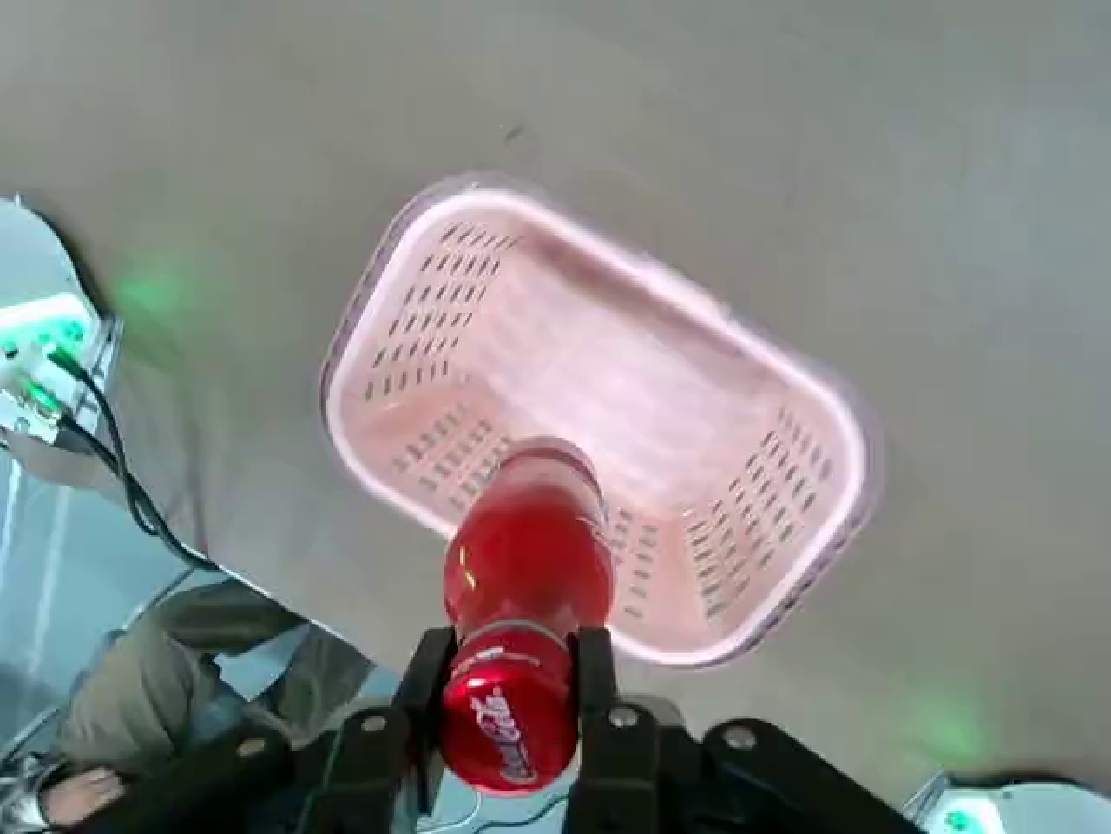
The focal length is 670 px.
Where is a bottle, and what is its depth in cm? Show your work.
Location: (530, 563)
Edges: (449, 615), (605, 618)
Apparent span = √((605 − 449)² + (618 − 615)²) = 156 px
Real span ≈ 4.0 cm
Depth = focal length × real span ÷ apparent span = 670 × 4.0 ÷ 156 = 17.2 cm
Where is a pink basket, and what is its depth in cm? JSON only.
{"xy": [499, 325], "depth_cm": 53.5}
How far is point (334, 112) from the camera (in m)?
0.520
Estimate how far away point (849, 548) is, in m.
0.541
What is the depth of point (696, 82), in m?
0.462
